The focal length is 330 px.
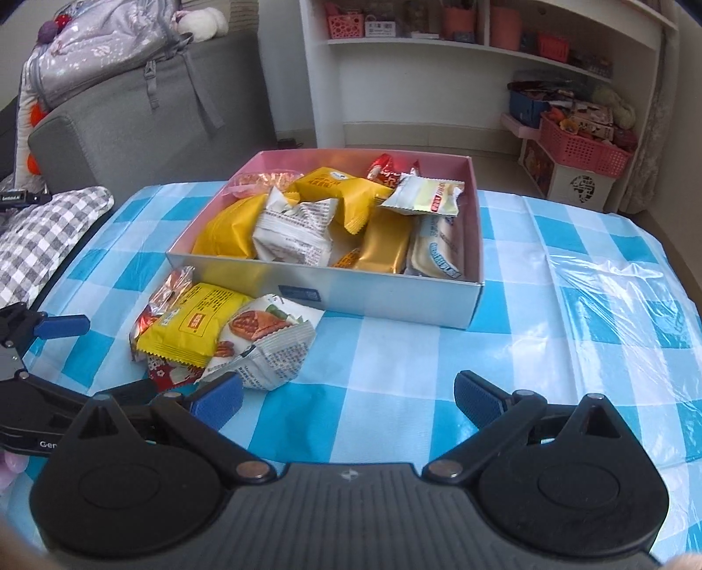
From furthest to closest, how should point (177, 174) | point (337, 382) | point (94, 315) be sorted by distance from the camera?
point (177, 174)
point (94, 315)
point (337, 382)

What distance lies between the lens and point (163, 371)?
0.210m

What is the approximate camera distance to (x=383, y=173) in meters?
0.317

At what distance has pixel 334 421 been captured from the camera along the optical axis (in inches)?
7.45

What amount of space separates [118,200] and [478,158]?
1.149 m

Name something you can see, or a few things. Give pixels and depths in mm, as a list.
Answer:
- pink basket (583,145): 664 mm
- white pecan packet (263,337): 183 mm
- blue-and-white checked plastic cloth (548,316): 225 mm
- yellow packet (192,322): 201 mm

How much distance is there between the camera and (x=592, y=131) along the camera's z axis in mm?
625

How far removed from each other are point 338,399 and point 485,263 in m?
0.172

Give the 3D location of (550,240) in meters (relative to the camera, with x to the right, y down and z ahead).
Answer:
(0.205, -0.059, 0.283)

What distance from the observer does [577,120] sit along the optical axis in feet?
2.062

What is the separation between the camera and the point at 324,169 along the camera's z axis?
326 mm

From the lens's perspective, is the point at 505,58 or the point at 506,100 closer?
the point at 505,58

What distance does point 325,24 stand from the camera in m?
0.703

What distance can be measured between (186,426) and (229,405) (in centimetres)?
4.2

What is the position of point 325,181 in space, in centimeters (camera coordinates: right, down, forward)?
(-2.2, -11.2, 29.6)

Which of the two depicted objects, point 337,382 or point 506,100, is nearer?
point 337,382

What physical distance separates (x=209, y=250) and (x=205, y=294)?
4.7cm

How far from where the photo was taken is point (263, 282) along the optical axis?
0.774ft
